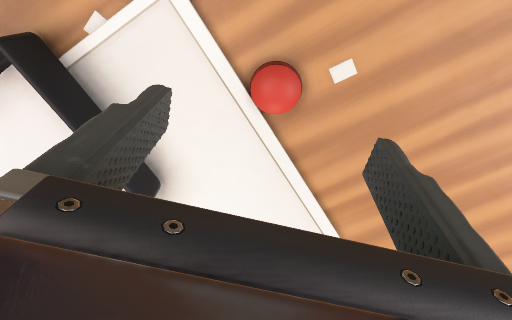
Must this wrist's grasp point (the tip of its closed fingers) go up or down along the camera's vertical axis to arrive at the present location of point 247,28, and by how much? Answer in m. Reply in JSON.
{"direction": "up", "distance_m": 0.095}

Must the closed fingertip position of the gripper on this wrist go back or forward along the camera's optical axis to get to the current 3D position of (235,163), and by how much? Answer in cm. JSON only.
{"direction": "forward", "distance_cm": 15.7}

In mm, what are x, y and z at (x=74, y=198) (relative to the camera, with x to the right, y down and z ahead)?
(-37, 8, 69)

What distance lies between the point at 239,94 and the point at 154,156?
11.0 cm

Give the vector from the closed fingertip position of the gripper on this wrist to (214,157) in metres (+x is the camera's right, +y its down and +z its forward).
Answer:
(-0.050, 0.012, 0.155)

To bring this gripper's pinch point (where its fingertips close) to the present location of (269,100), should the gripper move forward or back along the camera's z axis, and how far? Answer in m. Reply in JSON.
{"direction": "forward", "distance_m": 0.109}

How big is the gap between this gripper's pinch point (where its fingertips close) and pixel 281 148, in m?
0.144

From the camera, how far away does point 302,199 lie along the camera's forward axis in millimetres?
353

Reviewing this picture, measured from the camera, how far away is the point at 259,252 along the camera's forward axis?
6.8 cm

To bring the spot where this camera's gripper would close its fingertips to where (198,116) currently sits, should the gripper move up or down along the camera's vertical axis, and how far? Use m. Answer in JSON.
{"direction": "up", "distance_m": 0.026}

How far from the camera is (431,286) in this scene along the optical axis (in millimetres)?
71

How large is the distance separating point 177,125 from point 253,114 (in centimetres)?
7.4

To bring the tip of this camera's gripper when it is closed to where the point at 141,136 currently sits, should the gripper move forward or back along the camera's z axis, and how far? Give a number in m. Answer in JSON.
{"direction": "back", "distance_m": 0.046}

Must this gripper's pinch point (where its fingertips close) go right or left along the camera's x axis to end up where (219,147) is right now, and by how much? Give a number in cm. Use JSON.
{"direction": "left", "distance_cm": 4.4}

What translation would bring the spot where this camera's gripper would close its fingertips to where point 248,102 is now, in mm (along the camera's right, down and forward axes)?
(-15, -37, 125)

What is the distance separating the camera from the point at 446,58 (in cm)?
28.8

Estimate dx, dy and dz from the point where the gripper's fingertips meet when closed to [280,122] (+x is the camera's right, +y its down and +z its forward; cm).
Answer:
(1.5, -2.1, 13.7)

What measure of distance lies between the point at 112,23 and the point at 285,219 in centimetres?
24.9

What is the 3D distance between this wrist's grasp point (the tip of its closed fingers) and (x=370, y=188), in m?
0.059

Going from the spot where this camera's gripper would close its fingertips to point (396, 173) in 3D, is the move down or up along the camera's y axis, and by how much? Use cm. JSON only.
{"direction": "down", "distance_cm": 2.1}
